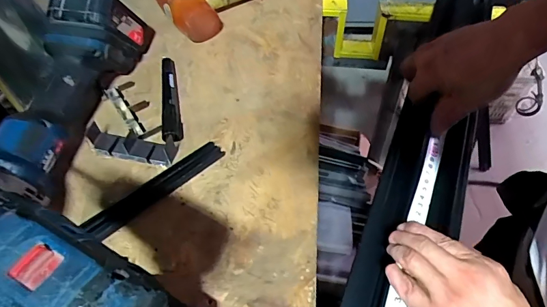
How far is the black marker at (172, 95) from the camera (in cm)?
51.7
